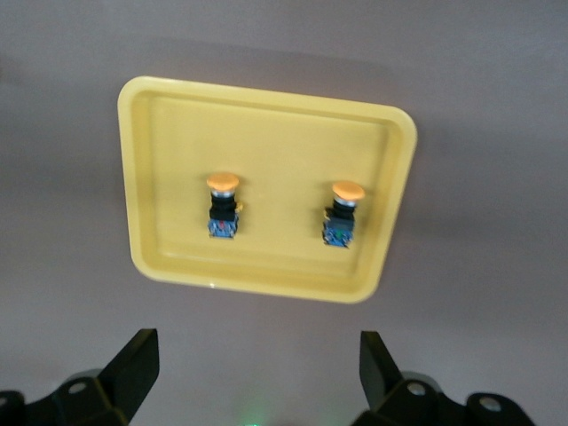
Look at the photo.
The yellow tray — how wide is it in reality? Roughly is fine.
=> About 33 centimeters across.
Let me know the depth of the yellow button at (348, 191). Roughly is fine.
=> Approximately 41 centimeters.
